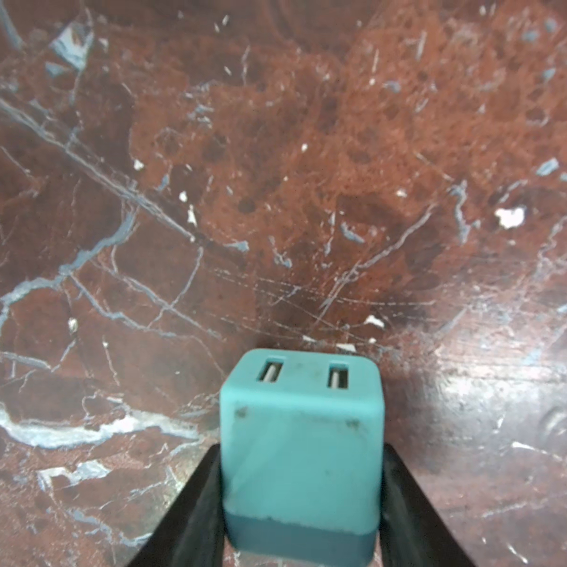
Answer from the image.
- jaw tip to the teal square plastic plug at (301, 402) distance: 33 millimetres
